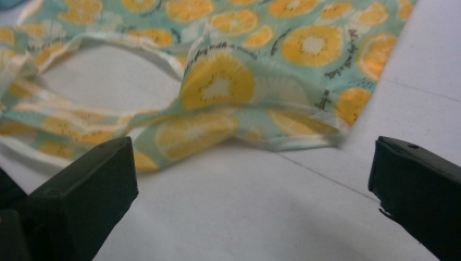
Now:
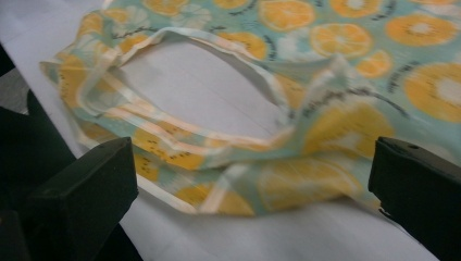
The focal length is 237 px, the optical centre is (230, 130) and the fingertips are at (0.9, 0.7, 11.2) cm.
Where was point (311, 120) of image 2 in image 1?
[186, 76]
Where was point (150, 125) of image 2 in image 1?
[63, 114]
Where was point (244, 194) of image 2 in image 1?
[144, 150]
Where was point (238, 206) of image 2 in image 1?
[142, 162]
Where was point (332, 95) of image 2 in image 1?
[199, 52]
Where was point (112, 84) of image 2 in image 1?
[28, 88]
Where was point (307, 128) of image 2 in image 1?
[183, 84]
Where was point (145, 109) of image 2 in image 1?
[60, 104]
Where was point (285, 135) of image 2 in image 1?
[175, 97]
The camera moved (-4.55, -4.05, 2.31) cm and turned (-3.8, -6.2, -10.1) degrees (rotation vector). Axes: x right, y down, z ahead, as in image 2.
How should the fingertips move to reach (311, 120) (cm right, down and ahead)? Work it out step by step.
In image 1: (186, 76)
Lens distortion: small
With the camera's turn undone = (186, 76) rotated by (3.8, 6.2, 10.1) degrees = (223, 55)
Shift in x = 223 - 311 = -88 px
Pixels from centre = 223 - 230 = -7 px
Depth = (focal length × move right - pixels from centre × move ahead) / shift = (237 × (-4.55) - (-7) × 2.31) / (-88) = (-1078.35 - (-16.17)) / (-88) = -1062.18 / (-88) = 12.1 cm
Right of the camera = (x - centre x) × depth / focal length = (311 - 230) × 12.1 / 237 = 4.1 cm
Down from the camera = (y - centre y) × depth / focal length = (120 - 130) × 12.1 / 237 = -0.5 cm
Offset = (right, down, depth) - fingertips = (4.1, -0.5, 12.1) - (0.9, 0.7, 11.2) = (3.2, -1.2, 0.9) cm
Between the fingers? maybe
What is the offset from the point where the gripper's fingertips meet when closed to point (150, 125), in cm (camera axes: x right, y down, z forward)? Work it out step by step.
In image 1: (63, 114)
Lens distortion: small
With the camera's turn undone = (63, 114) rotated by (3.8, 6.2, 10.1) degrees = (104, 74)
Shift in y = 74 - 125 = -51 px
Pixels from centre = 74 - 130 = -56 px
Depth = (focal length × move down - pixels from centre × move ahead) / shift = (237 × (-4.05) - (-56) × 2.31) / (-51) = (-959.85 - (-129.36)) / (-51) = -830.49 / (-51) = 16.3 cm
Right of the camera = (x - centre x) × depth / focal length = (150 - 230) × 16.3 / 237 = -5.5 cm
Down from the camera = (y - centre y) × depth / focal length = (125 - 130) × 16.3 / 237 = -0.3 cm
Offset = (right, down, depth) - fingertips = (-5.5, -0.3, 16.3) - (0.9, 0.7, 11.2) = (-6.4, -1.0, 5.1) cm
Between the fingers? no
